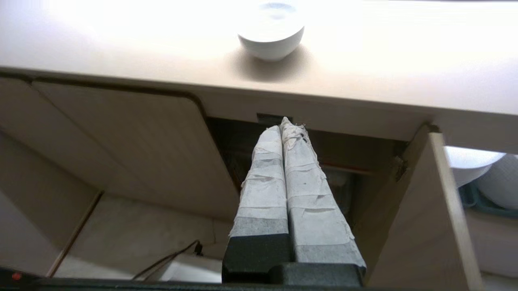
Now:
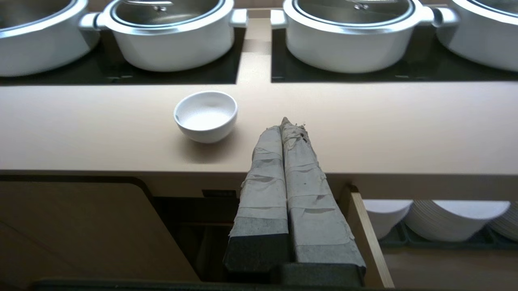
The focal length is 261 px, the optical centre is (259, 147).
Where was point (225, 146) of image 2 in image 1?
[286, 66]
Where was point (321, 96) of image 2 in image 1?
[409, 16]
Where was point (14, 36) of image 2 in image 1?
out of view
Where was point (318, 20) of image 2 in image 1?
out of view
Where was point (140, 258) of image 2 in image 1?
[192, 177]
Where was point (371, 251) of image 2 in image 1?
[444, 199]
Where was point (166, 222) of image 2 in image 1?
[218, 145]
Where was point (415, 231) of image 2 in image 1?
[487, 195]
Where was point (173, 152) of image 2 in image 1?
[232, 64]
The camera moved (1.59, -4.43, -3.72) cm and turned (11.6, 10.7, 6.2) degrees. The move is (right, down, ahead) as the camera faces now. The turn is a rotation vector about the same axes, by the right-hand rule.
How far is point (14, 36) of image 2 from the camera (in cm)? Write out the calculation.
Same point in image 1: out of view, so can't triangulate
Estimated depth: about 59.8 cm
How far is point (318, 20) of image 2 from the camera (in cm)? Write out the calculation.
Same point in image 1: out of view, so can't triangulate
Estimated depth: about 58.9 cm
